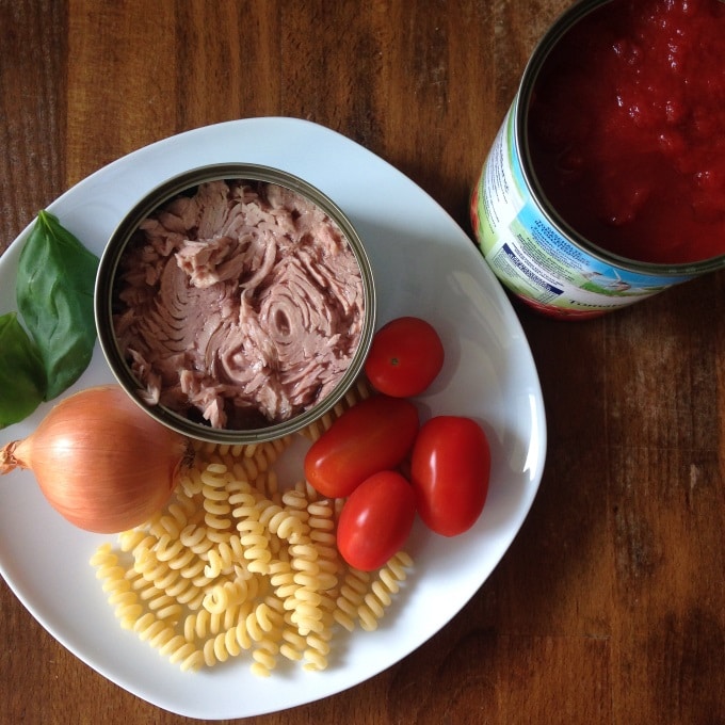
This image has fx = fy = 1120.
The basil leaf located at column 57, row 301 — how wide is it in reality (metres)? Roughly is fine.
0.02 metres
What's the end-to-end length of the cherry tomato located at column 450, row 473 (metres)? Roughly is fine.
0.04 metres
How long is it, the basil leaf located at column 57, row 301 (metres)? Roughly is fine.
0.06 metres
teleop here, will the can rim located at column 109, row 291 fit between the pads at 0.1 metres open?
Yes
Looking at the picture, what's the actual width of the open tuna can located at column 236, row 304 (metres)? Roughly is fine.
0.09 metres
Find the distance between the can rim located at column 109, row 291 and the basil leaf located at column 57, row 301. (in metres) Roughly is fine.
0.03 metres
